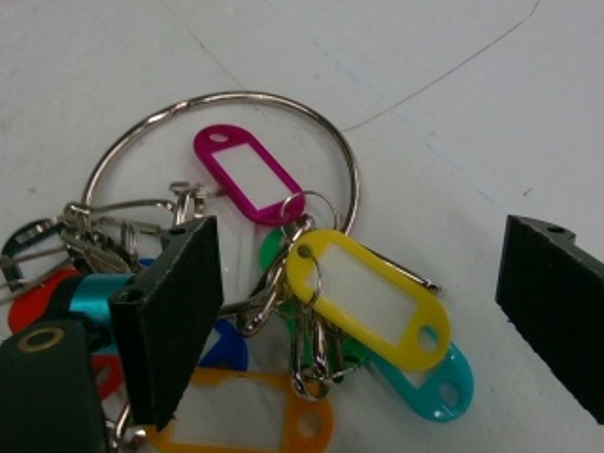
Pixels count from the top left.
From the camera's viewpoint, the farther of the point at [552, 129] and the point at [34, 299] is the point at [552, 129].
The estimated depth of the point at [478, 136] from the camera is 0.146 m.
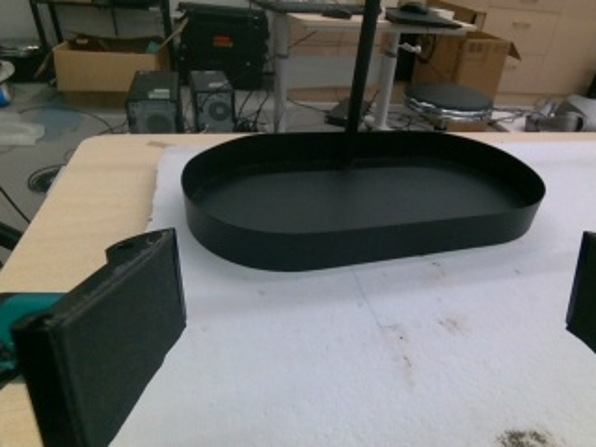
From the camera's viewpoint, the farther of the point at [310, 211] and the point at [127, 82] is the point at [127, 82].
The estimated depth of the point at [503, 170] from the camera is 0.373 m.
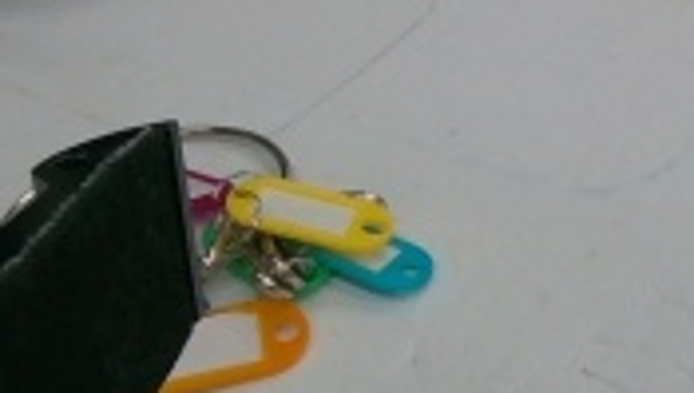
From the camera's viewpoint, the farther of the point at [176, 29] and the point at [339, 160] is the point at [176, 29].
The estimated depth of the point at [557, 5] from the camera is 0.363 m.
